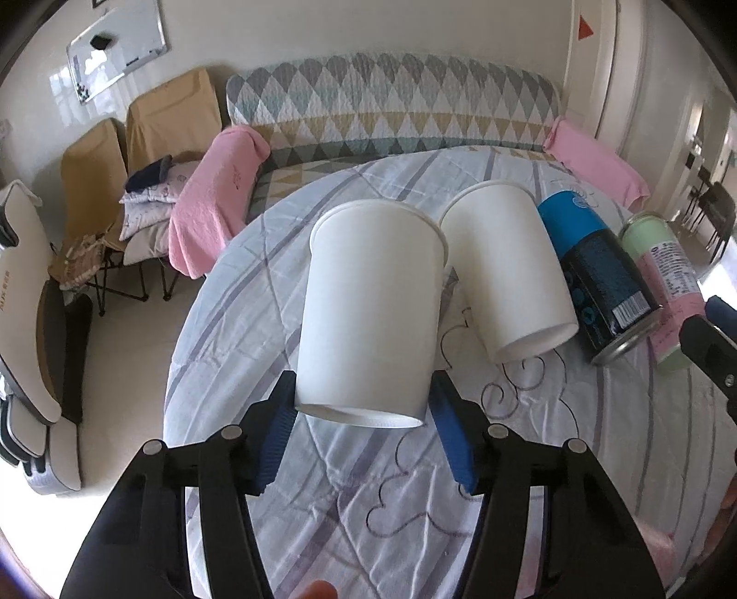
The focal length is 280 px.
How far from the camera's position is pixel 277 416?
0.086m

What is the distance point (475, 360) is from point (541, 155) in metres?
1.417

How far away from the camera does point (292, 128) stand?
921 mm

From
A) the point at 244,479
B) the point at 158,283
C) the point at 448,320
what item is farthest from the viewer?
the point at 158,283

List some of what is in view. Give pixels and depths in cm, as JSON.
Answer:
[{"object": "sofa", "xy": [395, 106], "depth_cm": 92.3}]

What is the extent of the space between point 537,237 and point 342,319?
0.362 feet

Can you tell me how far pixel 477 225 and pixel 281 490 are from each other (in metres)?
0.165

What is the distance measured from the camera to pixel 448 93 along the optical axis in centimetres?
90.0

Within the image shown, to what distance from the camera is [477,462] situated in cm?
6.5

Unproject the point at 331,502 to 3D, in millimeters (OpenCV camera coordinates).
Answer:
(-14, 93, 108)

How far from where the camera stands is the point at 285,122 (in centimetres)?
90.1

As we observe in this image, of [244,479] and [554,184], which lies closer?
[244,479]

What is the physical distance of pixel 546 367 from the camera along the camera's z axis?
14.0 cm

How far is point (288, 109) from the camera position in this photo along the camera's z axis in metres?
0.870

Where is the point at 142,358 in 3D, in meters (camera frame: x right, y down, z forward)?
(-0.966, 0.241, 0.960)

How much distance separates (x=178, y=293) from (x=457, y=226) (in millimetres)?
1356

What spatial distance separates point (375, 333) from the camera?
0.313 ft

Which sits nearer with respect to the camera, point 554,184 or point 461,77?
point 554,184
